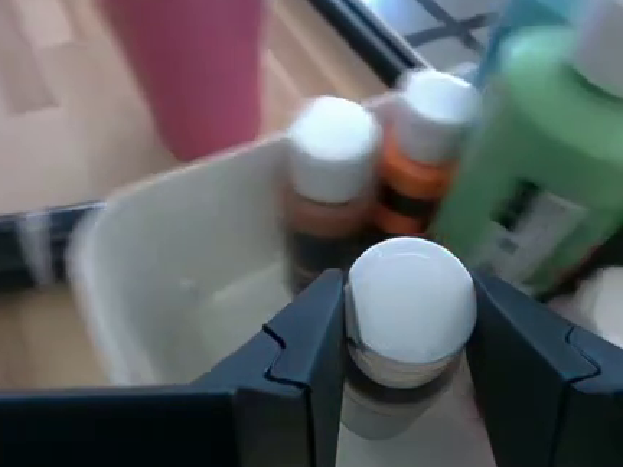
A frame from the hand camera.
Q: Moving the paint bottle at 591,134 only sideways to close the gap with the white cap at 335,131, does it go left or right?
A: left
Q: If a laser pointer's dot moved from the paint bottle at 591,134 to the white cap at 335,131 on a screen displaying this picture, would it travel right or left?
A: left
